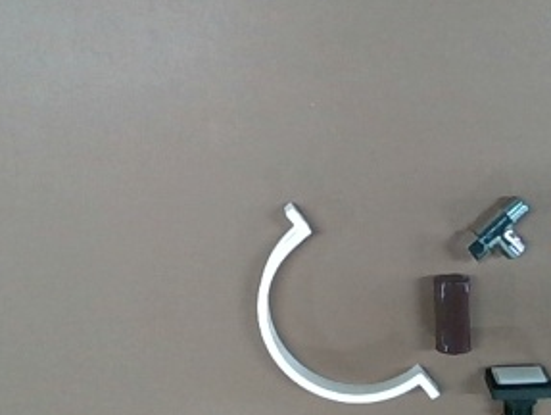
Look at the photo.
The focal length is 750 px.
the camera and the point at x=148, y=202 more than 150 centimetres apart? No
Estimate the camera's range to the point at x=248, y=104. Don't use digits. Sixty-one centimetres
For this image, determine the depth of the point at x=20, y=258. Don't use digits. Sixty-four centimetres
From the camera, how far is the point at x=394, y=214? Don't use digits. Sixty-one centimetres
